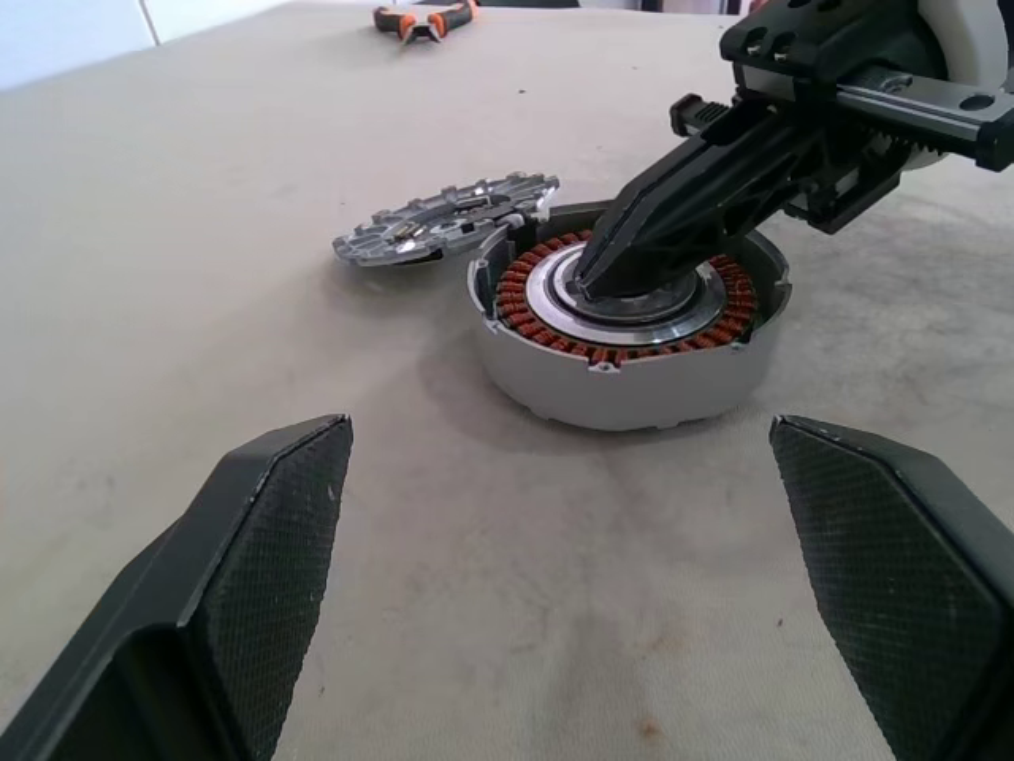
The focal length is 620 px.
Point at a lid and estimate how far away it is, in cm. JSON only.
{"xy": [446, 222], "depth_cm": 24.2}
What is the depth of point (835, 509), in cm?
8.4
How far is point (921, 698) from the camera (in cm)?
6.6
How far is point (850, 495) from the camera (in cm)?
8.0
